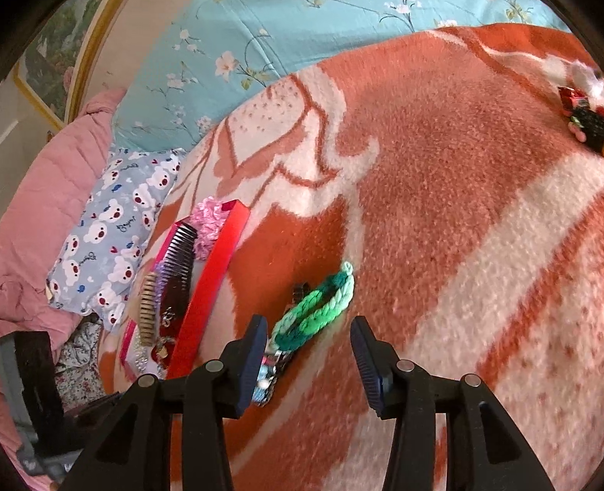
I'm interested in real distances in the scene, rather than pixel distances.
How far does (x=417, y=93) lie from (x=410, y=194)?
16.3cm

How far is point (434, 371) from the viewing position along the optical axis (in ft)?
0.312

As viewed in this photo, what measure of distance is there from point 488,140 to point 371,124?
0.151 m

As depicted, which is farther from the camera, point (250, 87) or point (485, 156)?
point (250, 87)

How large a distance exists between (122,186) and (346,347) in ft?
2.224

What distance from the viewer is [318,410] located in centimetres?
12.2

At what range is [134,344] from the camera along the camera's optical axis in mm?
309

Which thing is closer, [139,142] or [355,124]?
[355,124]

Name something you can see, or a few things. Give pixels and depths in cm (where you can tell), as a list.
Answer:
- green bracelet [320, 303]
- teal floral quilt [301, 37]
- bear-print pillow [115, 222]: 47.5 cm

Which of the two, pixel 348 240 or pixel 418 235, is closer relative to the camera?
pixel 418 235

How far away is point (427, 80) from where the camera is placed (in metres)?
0.223

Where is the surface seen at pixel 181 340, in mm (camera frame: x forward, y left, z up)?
(215, 129, -99)

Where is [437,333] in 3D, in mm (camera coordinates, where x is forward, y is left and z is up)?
(108, -74, -47)

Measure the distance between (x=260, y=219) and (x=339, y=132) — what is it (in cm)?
16.2

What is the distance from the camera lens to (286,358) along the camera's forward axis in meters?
0.177

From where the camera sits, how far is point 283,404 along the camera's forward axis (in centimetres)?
14.9

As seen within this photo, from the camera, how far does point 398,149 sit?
0.218 metres

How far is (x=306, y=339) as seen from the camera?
0.536 feet
